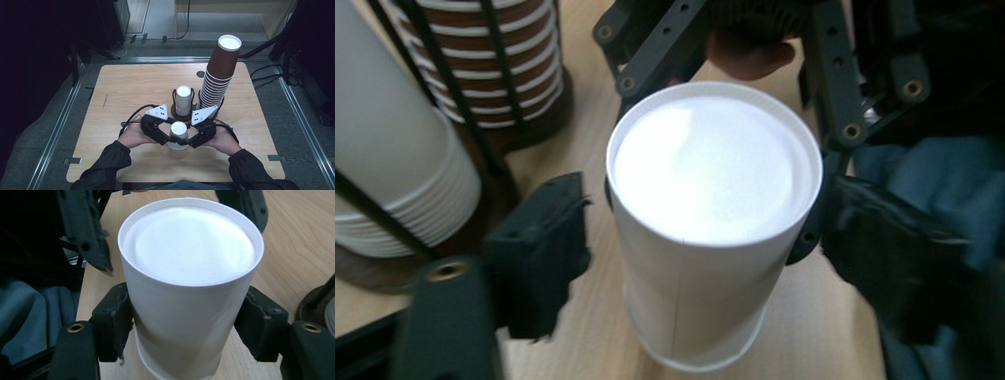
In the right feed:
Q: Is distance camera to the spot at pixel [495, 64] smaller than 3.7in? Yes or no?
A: No
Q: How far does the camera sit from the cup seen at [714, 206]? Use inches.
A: 3.0in
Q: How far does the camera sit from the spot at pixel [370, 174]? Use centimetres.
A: 13.9cm
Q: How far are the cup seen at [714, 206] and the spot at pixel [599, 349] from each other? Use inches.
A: 5.7in
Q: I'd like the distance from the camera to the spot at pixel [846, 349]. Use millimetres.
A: 205mm
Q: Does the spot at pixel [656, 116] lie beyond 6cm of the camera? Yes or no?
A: Yes
